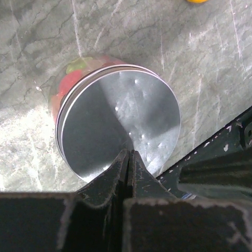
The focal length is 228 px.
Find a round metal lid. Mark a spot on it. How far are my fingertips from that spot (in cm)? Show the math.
Where the fingertips would meet: at (130, 154), depth ~ 14.9 cm
Round metal lid: at (120, 121), depth ~ 13.9 cm
Forward = object depth - fingertip depth = 13.9 - 14.9 = -1.0 cm
Right of the fingertips ~ -0.6 cm
Down from the fingertips ~ -2.1 cm
Distance = sqrt(forward**2 + right**2 + down**2) = sqrt((-1.0)**2 + (-0.6)**2 + (-2.1)**2) = 2.4 cm
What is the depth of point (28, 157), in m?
0.19
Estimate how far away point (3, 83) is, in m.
0.16
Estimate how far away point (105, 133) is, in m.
0.14
